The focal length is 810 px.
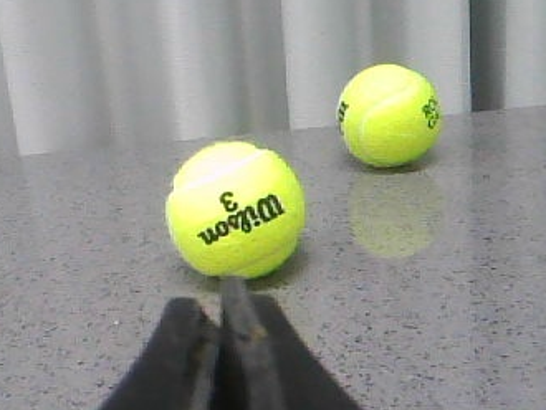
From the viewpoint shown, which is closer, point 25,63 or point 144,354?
point 144,354

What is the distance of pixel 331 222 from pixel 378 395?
175 millimetres

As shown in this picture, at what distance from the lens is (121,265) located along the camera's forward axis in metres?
0.43

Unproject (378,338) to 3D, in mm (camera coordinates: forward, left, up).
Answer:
(341, -43, -55)

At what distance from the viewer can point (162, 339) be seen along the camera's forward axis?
10.6 centimetres

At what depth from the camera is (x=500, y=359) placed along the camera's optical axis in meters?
0.32

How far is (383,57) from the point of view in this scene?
0.68 meters

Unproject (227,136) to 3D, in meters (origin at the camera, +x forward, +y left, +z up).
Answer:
(0.680, 0.038, 0.058)

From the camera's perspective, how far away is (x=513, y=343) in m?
0.33

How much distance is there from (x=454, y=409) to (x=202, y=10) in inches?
16.97

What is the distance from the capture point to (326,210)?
0.49 metres

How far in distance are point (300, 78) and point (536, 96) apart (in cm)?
19.1

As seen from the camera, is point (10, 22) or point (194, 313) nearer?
point (194, 313)

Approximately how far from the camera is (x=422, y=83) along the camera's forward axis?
1.745 ft

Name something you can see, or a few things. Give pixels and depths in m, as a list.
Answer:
- Wilson tennis ball [235,210]: 0.370 m

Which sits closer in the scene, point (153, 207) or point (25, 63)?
point (153, 207)

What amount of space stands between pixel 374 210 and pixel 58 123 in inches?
12.38

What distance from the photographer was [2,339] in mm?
365
